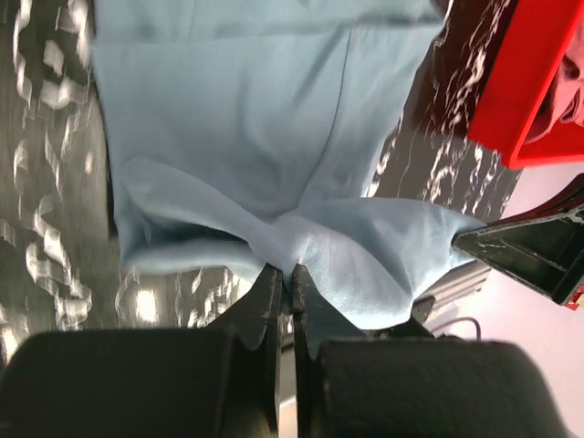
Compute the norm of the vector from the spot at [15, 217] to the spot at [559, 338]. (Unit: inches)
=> 35.4 in
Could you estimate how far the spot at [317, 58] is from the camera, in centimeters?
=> 30.6 cm
